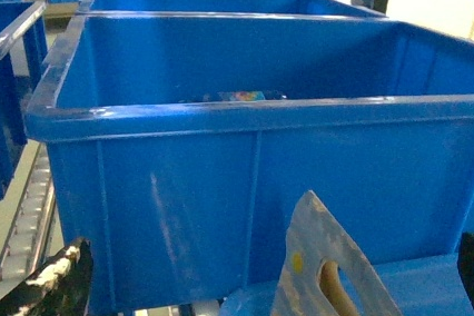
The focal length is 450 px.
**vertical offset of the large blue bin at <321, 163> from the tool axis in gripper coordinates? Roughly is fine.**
Down by 10cm.

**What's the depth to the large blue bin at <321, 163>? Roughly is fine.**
31cm.

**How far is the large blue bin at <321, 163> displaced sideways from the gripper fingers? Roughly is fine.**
Right by 5cm.

